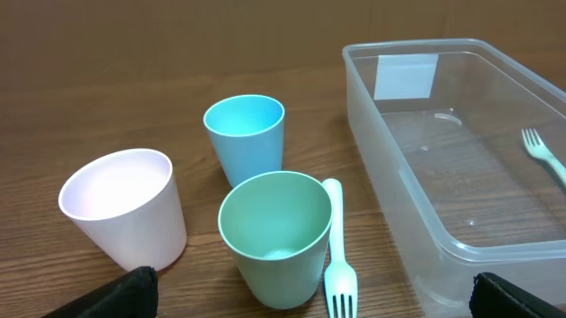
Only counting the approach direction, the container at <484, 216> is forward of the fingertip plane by 0.190 meters.
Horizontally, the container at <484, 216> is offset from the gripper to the right.
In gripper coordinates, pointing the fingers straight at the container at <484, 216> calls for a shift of 0.164 meters to the right and 0.106 meters down.
